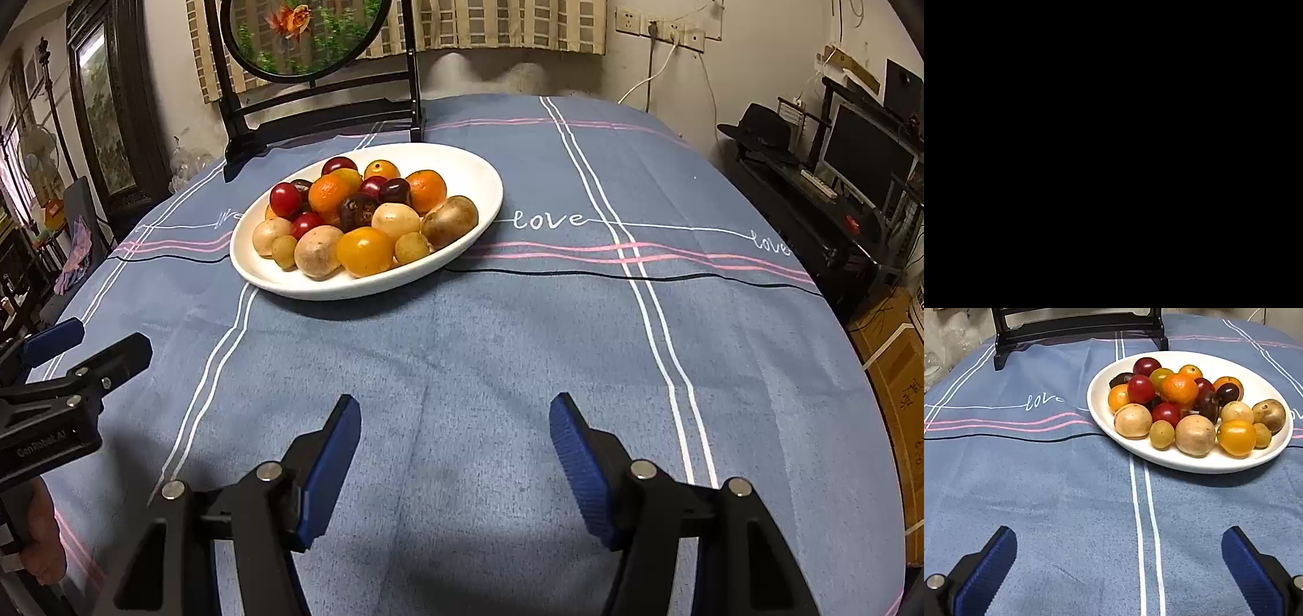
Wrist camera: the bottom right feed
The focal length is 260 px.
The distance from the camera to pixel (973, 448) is 0.279 m.
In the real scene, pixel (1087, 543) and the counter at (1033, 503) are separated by 0.065 m, point to point.
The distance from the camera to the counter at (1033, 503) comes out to 0.227 m.
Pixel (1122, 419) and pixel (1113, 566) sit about 0.147 m from each other.
